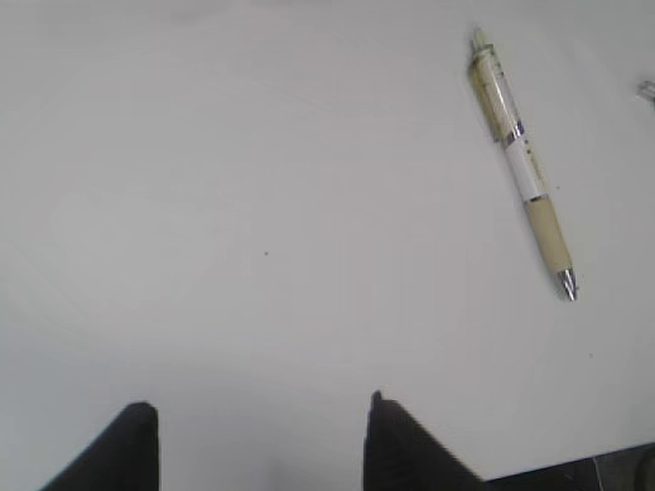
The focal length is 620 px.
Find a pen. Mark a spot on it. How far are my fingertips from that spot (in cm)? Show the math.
Where the fingertips would meet: pixel (263, 446), depth ≈ 12.0 cm
Pen: pixel (487, 78), depth ≈ 32.2 cm
Forward = object depth − fingertip depth = 32.2 − 12.0 = 20.2 cm
Right of the fingertips ≈ 11.9 cm
Down from the fingertips ≈ -13.6 cm
Straight-line distance = √(forward² + right² + down²) = √(20.2² + 11.9² + (-13.6)²) = 27.1 cm
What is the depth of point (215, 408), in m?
0.304
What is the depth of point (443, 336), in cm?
31.6
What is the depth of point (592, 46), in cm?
33.6
